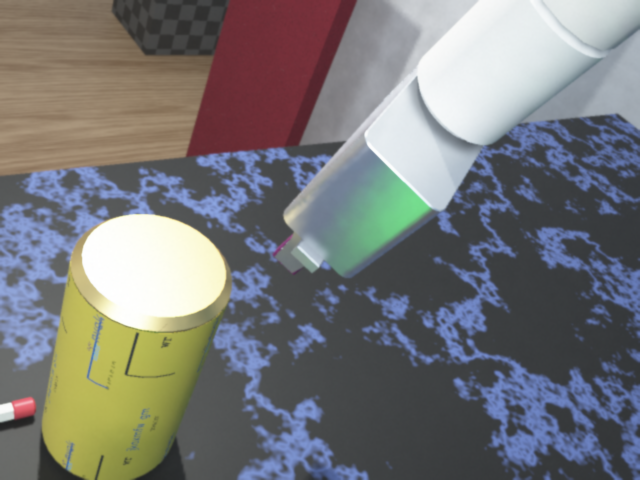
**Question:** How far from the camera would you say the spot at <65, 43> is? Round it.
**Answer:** Around 216 cm.

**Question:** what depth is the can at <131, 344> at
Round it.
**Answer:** Around 27 cm.

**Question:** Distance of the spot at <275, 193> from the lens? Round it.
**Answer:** Around 56 cm.

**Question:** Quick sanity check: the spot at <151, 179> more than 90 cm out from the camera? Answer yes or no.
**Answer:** No.

